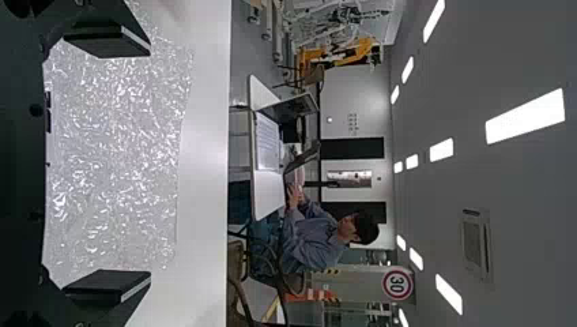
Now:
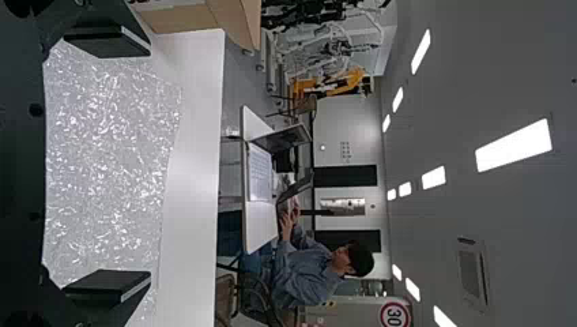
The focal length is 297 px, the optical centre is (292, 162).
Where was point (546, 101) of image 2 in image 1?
[563, 70]
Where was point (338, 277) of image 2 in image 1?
[343, 244]
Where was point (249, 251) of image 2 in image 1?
[258, 218]
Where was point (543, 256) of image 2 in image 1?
[547, 227]
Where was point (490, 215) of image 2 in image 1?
[496, 187]
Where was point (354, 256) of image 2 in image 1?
[360, 225]
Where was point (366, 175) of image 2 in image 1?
[373, 147]
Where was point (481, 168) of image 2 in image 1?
[490, 140]
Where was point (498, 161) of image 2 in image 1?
[509, 133]
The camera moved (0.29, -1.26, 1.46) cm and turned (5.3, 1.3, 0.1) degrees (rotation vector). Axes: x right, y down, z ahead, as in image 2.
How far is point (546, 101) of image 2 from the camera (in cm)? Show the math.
Match in image 1: (563, 70)
Lens distortion: small
With the camera's turn undone = (563, 70) rotated by (-5.3, -1.3, -0.1) degrees = (545, 100)
Parallax in x = 545 - 546 = -1 px, too small to triangulate
Depth ≈ 234.6 cm
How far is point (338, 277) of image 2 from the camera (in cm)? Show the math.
Match in image 1: (343, 244)
Lens distortion: small
With the camera's turn undone = (343, 244) rotated by (-5.3, -1.3, -0.1) degrees = (338, 274)
Parallax in y = 274 - 277 = -3 px, too small to triangulate
Depth ≈ 179.3 cm
